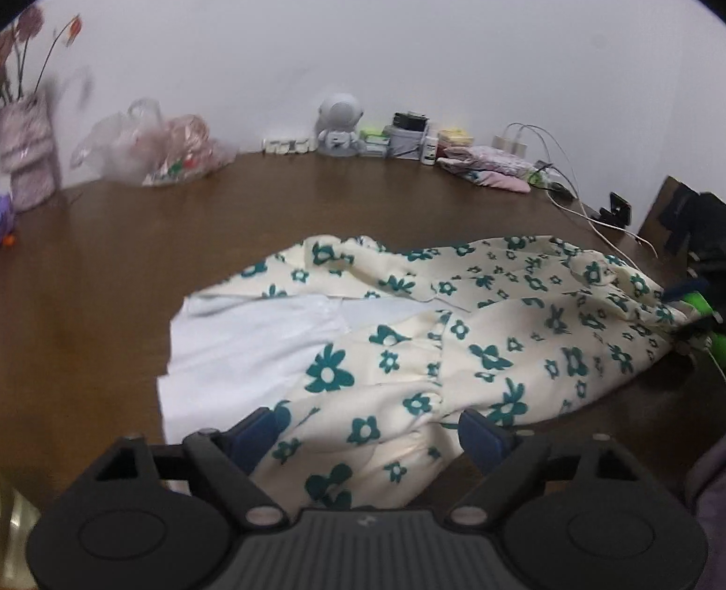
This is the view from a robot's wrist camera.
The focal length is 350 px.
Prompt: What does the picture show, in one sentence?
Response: A gripper's view of a cream, green-flowered garment lying on a brown table, with assorted small items along the wall behind it.

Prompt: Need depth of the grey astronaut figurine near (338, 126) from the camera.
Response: approximately 665 millimeters

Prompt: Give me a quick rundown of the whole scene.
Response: A cream garment with green flowers is spread out on a dark brown table, with the black gripper in the foreground. Along the back, by a pale wall, there's a plastic bag, a white astronaut-like figurine, some small boxes and folded cloth. A vase with flowers stands at the left, and cables run down on the right.

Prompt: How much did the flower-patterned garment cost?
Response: I can't tell its price from the photo.

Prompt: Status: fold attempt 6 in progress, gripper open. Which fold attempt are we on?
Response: We're on fold attempt 6.

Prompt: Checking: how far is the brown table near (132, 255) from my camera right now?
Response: approximately 339 millimeters

